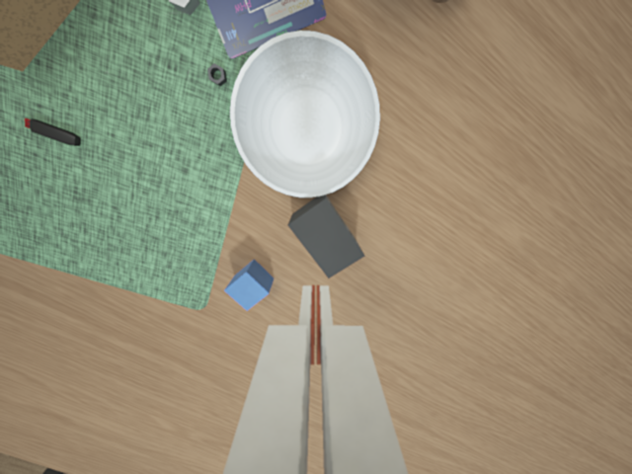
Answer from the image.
relative position of the plug wrt fingertips in gripper coords
In centimetres, please. Answer in JSON. Positive means right and up and forward.
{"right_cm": -23.1, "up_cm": 10.7, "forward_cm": 10.0}
Should you shift left or right to be lined up with the nut located at (211, 74)? Answer in JSON.
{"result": "left"}
Please report the distance between the fingertips and the bowl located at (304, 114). In centimetres, please. Answer in JSON.
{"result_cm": 16.1}
Which vertical adjustment, up or down in the camera picture, aims the jaws straight at the nut located at (211, 74)? Answer in JSON.
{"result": "up"}
Which horizontal and vertical shift centers the end effector on the block located at (325, 236), in centimetres? Answer in JSON. Count right and up as positive.
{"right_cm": 0.8, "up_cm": 2.0}
how to center the jaws on the spot at pixel (156, 435)? left or right, up or down, how much
In centimetres, please. Answer in JSON. Use signs: + is right and up.
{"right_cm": -23.7, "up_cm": -30.4}
Please find the distance between the block located at (250, 284) and the gripper's fingertips. In centimetres, please. Answer in JSON.
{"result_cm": 11.1}
